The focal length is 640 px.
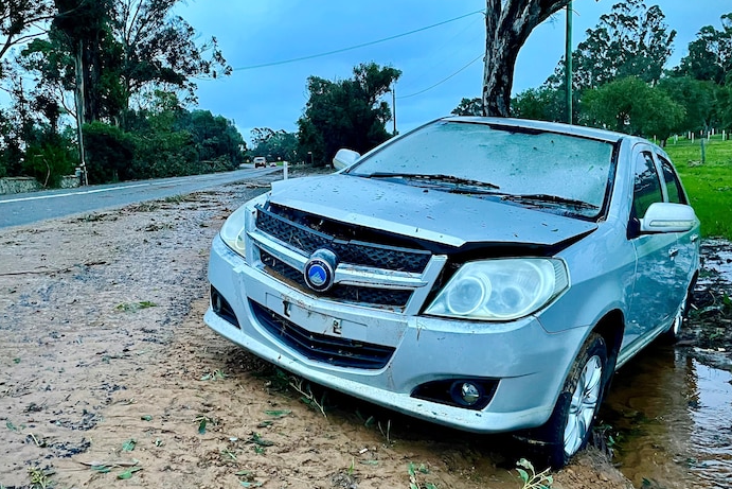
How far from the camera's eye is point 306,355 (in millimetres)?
2962

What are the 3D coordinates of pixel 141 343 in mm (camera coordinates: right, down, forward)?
(-1393, 611, 3921)

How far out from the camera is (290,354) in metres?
2.99

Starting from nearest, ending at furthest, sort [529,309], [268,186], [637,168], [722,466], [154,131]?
1. [529,309]
2. [722,466]
3. [637,168]
4. [268,186]
5. [154,131]

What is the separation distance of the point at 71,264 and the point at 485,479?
493cm

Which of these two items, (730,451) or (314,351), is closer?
(314,351)

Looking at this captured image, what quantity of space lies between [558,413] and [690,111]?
263ft

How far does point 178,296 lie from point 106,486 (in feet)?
9.96

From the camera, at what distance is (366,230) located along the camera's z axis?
2.86m

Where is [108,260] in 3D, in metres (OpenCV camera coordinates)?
(-2.67, 0.17, 6.56)

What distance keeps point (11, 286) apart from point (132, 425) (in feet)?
10.1

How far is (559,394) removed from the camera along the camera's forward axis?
9.31 feet

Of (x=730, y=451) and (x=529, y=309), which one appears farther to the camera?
(x=730, y=451)

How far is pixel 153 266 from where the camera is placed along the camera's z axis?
641cm

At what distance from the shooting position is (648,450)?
361cm

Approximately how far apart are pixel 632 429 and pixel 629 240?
1.21 metres

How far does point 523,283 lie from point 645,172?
2141mm

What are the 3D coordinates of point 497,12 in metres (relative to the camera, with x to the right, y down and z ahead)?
(2.80, -4.96, 13.80)

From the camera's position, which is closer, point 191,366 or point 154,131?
point 191,366

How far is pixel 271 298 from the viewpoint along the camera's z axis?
305 centimetres

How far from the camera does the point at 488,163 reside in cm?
410

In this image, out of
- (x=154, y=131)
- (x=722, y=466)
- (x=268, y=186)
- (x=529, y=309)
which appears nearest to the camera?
(x=529, y=309)

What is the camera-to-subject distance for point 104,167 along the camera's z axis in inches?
1538
